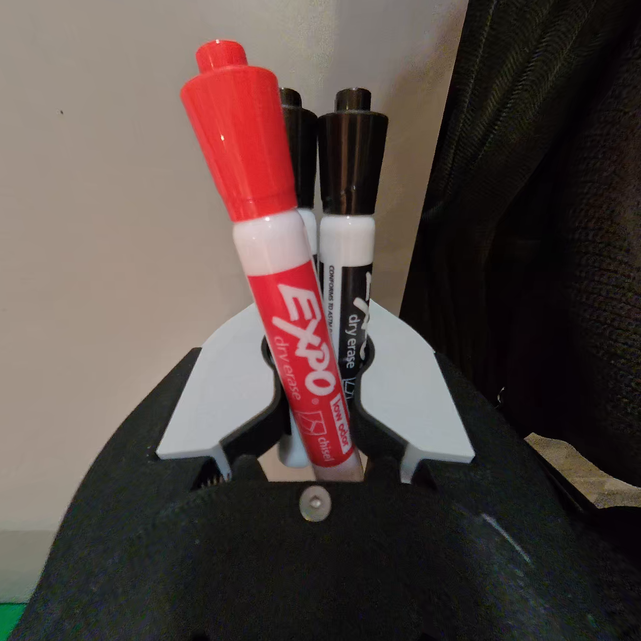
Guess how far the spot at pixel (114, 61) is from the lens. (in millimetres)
~112 mm
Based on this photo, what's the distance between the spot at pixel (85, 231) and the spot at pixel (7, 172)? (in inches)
~1.4 in
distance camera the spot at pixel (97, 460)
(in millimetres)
~61 mm
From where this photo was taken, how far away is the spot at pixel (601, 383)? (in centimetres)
~14.9 cm
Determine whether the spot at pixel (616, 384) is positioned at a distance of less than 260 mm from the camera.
yep
